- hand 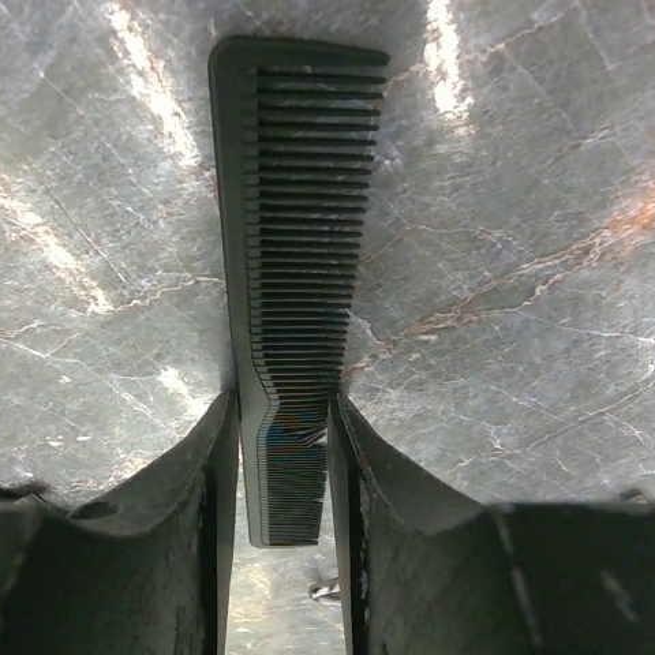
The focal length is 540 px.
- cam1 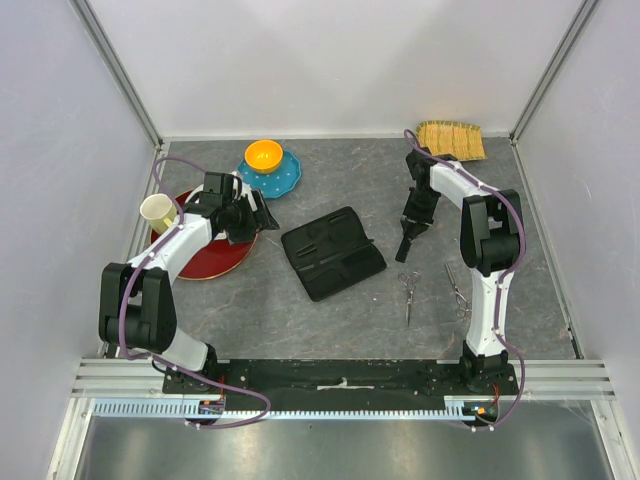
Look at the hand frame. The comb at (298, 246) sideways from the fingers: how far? Around 0.3 centimeters right.
